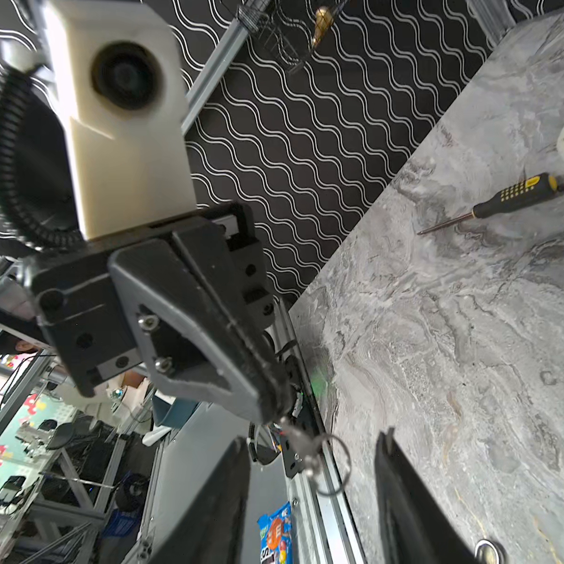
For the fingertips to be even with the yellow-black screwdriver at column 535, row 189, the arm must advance 298 millimetres.
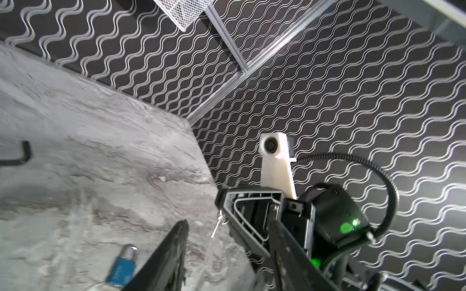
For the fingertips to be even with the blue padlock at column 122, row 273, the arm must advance 95 millimetres.
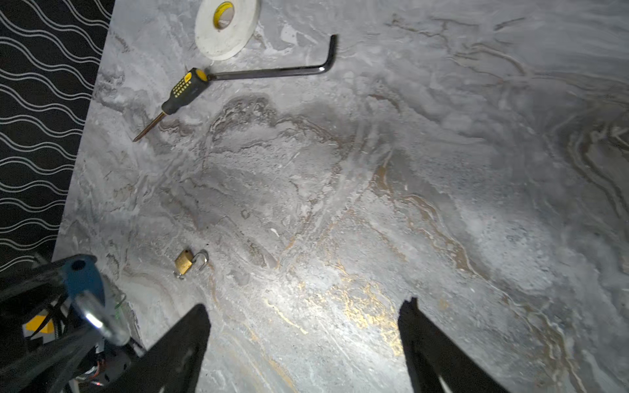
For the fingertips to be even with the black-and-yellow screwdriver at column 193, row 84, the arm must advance 297 millimetres.
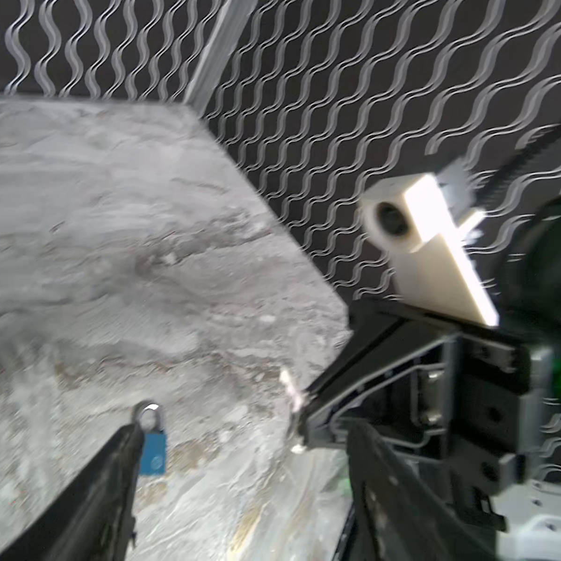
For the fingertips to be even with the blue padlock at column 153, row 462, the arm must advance 129 millimetres.
